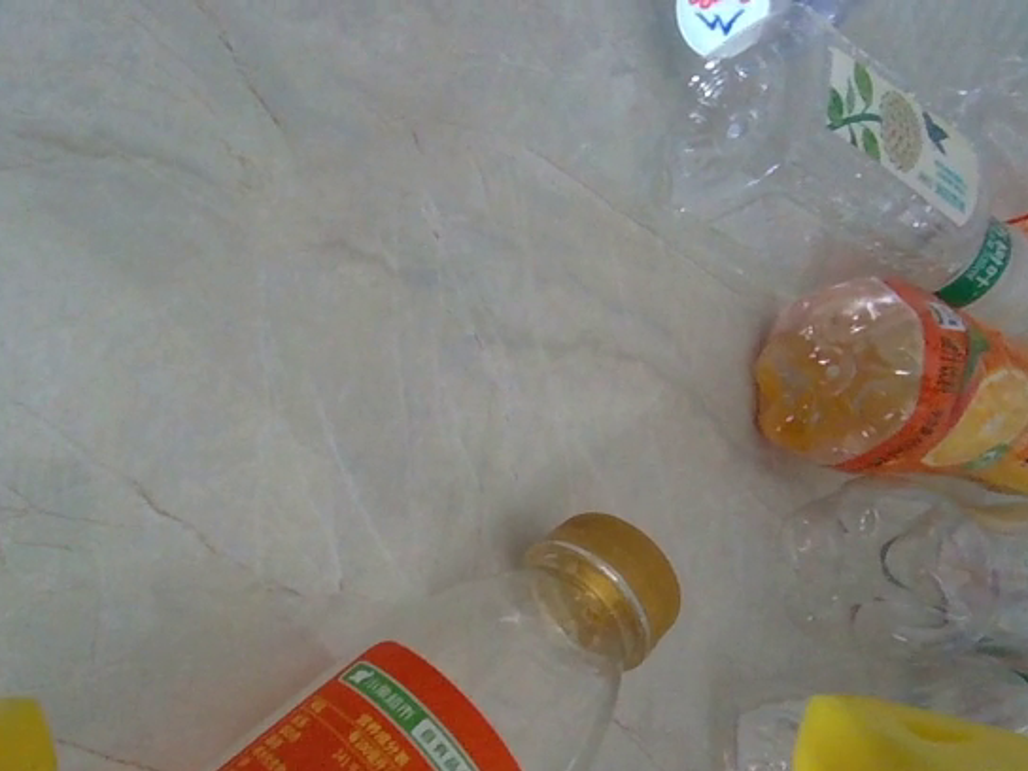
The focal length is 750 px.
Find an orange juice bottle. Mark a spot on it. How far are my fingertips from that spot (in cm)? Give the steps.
Where the fingertips would meet: pixel (422, 736), depth ≈ 9.3 cm
Orange juice bottle: pixel (877, 378), depth ≈ 22.8 cm
Ahead = object depth − fingertip depth = 22.8 − 9.3 = 13.5 cm
Right of the fingertips ≈ 14.2 cm
Down from the fingertips ≈ -5.9 cm
Straight-line distance = √(ahead² + right² + down²) = √(13.5² + 14.2² + (-5.9)²) = 20.5 cm
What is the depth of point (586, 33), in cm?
24.1
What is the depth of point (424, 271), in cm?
20.8
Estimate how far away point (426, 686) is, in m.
0.15
